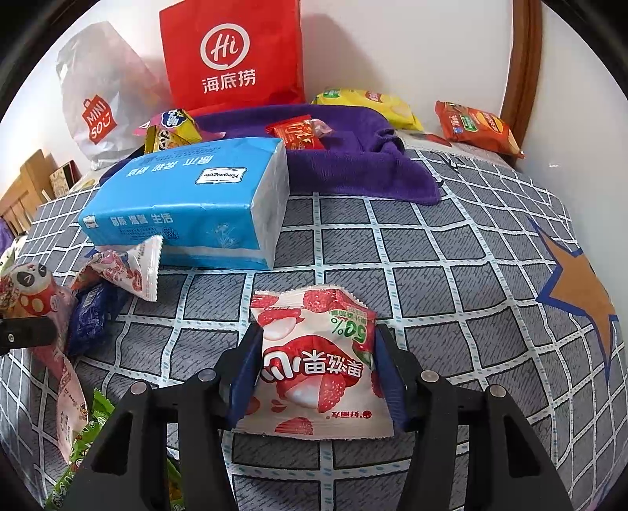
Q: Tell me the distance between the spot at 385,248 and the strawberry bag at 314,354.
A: ~0.095 m
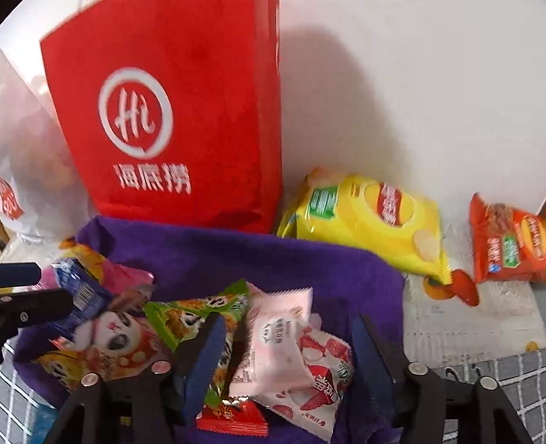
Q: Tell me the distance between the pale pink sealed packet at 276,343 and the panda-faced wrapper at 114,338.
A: ~0.109 m
